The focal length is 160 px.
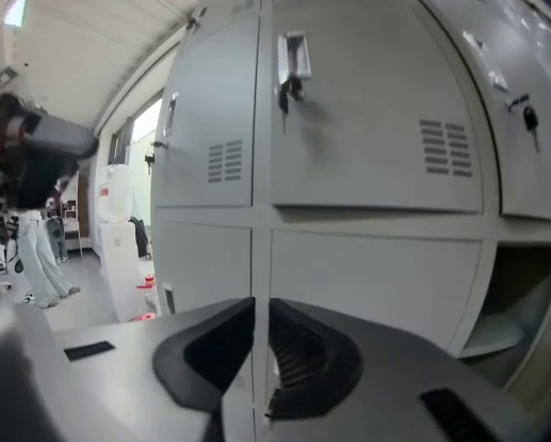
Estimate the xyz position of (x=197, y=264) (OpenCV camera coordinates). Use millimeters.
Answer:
(-136, 77, 260)

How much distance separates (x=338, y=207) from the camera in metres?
0.169

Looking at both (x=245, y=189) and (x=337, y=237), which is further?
(x=245, y=189)

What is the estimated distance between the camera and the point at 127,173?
977 millimetres

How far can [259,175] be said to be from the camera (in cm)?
20.4

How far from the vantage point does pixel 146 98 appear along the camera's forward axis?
4.993 ft

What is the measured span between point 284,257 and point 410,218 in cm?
15.0

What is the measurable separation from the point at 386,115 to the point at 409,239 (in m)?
0.135

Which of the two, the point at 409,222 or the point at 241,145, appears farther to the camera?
the point at 241,145

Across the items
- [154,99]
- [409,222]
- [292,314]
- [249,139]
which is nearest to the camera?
[292,314]

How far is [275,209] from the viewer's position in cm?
20.0

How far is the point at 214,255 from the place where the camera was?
24.3cm

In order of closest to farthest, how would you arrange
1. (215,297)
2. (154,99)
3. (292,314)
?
(292,314) → (215,297) → (154,99)

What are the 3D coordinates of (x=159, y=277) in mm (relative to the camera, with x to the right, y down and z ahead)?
(-276, 137, 319)

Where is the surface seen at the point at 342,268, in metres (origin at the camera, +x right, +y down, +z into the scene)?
(0.077, 0.054, 0.176)

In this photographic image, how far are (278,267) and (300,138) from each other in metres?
0.161

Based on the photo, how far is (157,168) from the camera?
0.295m

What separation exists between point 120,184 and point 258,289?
1.459 metres

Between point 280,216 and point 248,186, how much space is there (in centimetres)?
6.0

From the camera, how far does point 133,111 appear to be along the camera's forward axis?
169.2cm

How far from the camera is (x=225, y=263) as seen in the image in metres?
0.236

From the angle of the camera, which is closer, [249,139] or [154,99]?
[249,139]

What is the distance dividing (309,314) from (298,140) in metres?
0.172
